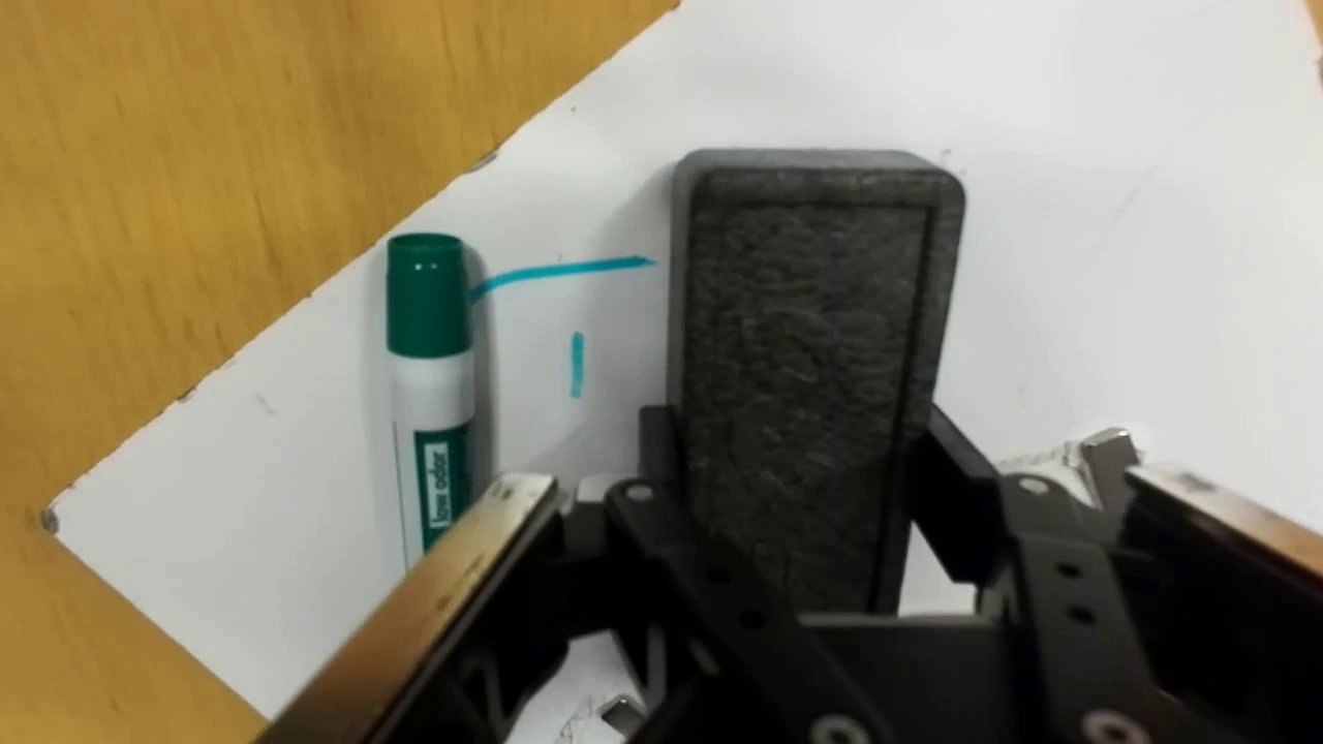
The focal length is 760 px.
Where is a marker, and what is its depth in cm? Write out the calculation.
Position in the image: (429, 334)
Edges: (393, 401), (473, 396)
Size in pixels = √((473 − 393)² + (401 − 396)²) = 80 px
Real size ≈ 1.7 cm
Distance from the camera = focal length × real size / size in pixels = 760 × 1.7 / 80 = 16.1 cm
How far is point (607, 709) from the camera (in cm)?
21.5
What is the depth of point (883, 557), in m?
0.156
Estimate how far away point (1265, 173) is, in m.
0.160
